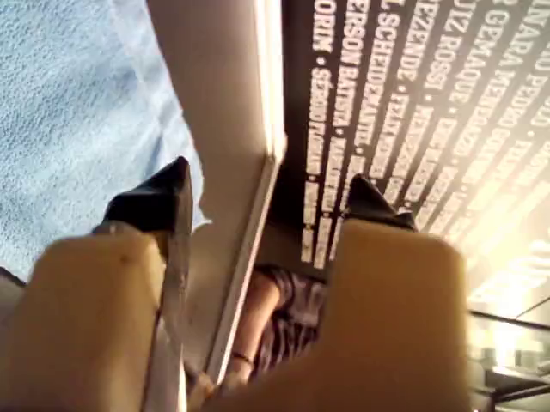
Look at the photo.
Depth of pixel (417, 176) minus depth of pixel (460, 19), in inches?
13.1
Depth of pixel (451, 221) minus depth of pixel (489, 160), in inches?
8.8
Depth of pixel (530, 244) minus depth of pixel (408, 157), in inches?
6.2
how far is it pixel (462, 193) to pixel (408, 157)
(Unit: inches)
6.1
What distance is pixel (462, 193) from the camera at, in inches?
36.0
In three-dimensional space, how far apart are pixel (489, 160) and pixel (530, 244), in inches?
13.6
